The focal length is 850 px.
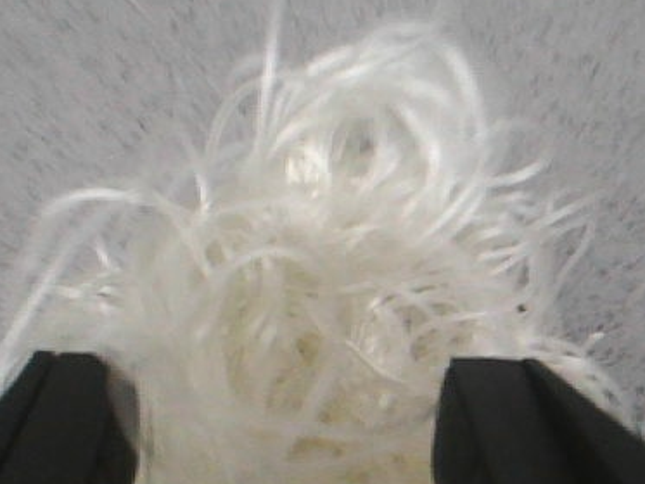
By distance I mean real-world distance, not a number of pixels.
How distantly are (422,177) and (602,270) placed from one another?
144 mm

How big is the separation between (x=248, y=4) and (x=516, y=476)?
1.030ft

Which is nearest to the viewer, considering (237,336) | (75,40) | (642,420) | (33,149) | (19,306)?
(237,336)

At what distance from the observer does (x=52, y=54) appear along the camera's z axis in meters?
0.360

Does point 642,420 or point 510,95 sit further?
point 510,95

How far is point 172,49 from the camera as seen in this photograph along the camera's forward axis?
1.180 feet

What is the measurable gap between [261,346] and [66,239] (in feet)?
0.511

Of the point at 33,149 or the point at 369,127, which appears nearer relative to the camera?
the point at 369,127

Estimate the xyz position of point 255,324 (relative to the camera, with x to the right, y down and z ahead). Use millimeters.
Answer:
(-15, 18, 185)

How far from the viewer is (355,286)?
0.599 ft

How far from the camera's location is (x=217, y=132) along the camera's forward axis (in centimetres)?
33.8

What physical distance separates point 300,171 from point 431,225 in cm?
3.0

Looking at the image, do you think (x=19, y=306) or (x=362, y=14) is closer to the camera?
(x=19, y=306)

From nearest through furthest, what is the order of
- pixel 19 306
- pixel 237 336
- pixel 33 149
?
1. pixel 237 336
2. pixel 19 306
3. pixel 33 149

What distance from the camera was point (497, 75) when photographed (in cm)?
34.7

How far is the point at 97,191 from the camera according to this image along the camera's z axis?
0.325 meters

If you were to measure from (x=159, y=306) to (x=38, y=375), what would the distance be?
8.2cm

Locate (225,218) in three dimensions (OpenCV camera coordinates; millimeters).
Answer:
(-21, -5, 185)

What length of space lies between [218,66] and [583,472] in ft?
0.955

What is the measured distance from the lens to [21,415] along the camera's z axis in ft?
0.312

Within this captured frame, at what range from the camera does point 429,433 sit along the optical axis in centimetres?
19.4

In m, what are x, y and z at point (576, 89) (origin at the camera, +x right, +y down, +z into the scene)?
(0.101, -0.061, 0.342)

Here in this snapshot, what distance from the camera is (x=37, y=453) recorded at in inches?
3.50
